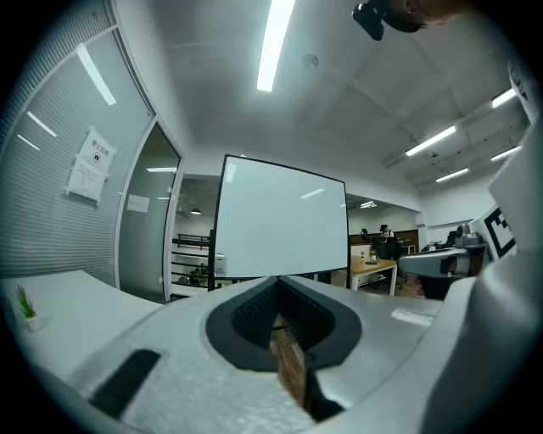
Comparing how far pixel 359,149 and pixel 380,136 are from the camera, the farther is pixel 359,149.
The distance from the camera to pixel 330,178 is 4.0 ft.
The distance between the lens and pixel 334,198 is 3.9 ft.
The z-distance from the camera to pixel 255,107 is 6.8 ft.
